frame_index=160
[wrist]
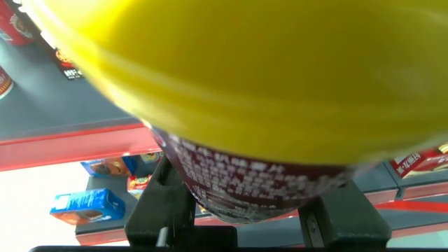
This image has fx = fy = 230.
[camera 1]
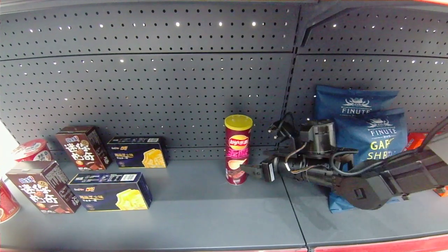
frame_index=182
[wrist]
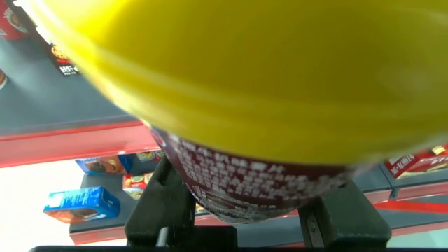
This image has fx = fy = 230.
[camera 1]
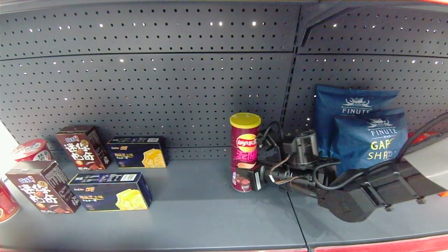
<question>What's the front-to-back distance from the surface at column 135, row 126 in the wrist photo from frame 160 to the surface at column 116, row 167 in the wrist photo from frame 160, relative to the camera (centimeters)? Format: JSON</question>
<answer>{"answer_cm": 29.5}</answer>
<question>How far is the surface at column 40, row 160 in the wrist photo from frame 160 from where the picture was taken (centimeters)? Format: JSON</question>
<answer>{"answer_cm": 27.0}</answer>
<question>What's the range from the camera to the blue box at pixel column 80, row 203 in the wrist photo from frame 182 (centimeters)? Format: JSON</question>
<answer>{"answer_cm": 49.2}</answer>
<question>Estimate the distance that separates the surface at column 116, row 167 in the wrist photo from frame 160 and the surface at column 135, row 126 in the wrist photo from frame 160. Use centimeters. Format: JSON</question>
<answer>{"answer_cm": 34.8}</answer>
